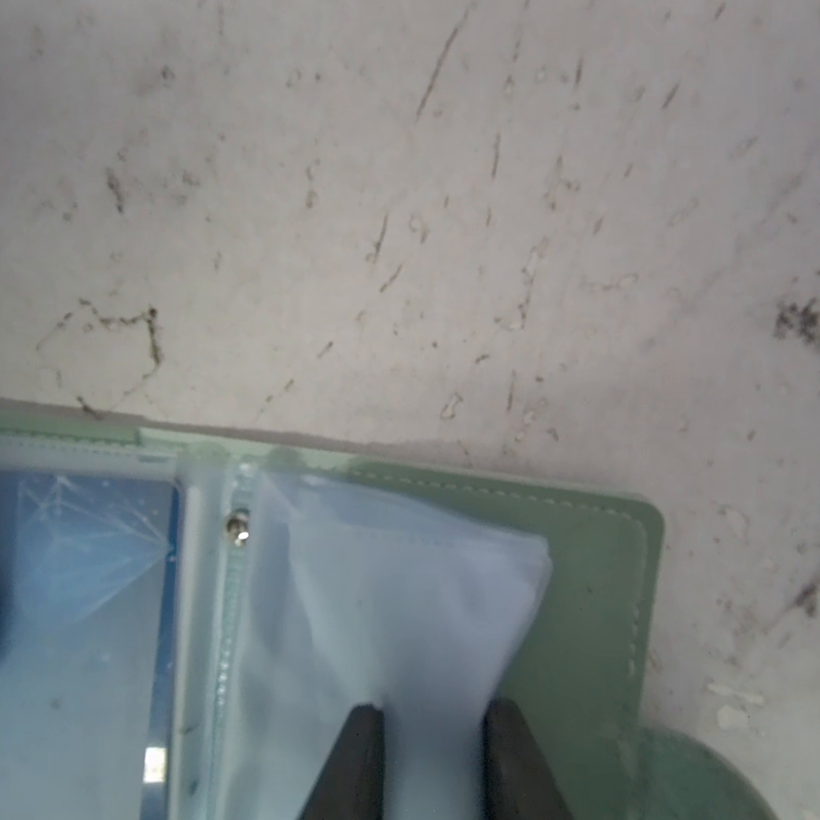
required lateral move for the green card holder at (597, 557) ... right
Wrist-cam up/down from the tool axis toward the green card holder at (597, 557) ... up
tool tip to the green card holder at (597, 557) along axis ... 2 cm
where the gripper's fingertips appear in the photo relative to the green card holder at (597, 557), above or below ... below
